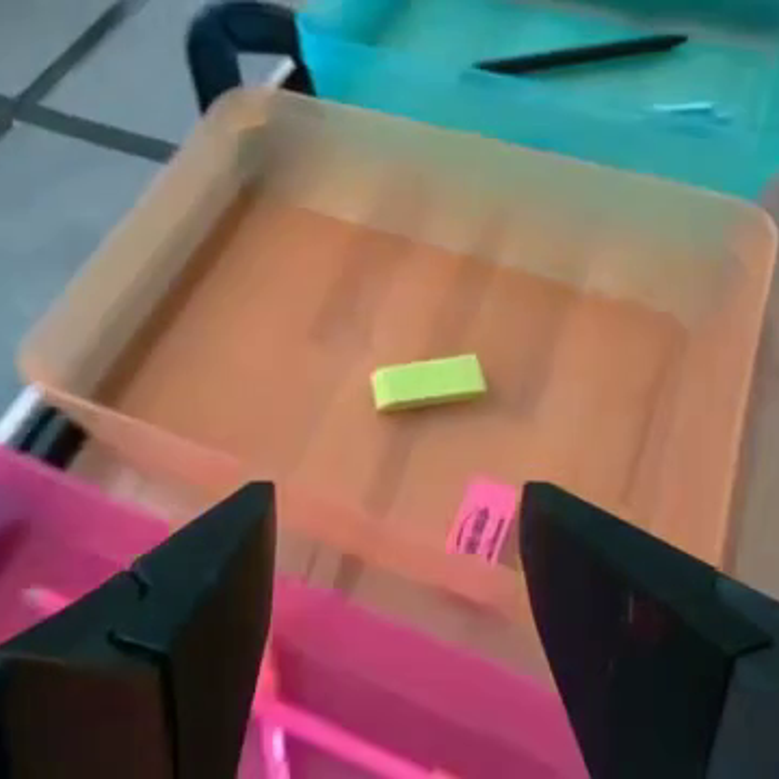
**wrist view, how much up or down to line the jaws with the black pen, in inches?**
4.2 up

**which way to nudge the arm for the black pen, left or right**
right

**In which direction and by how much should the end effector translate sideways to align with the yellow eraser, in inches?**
1.0 right

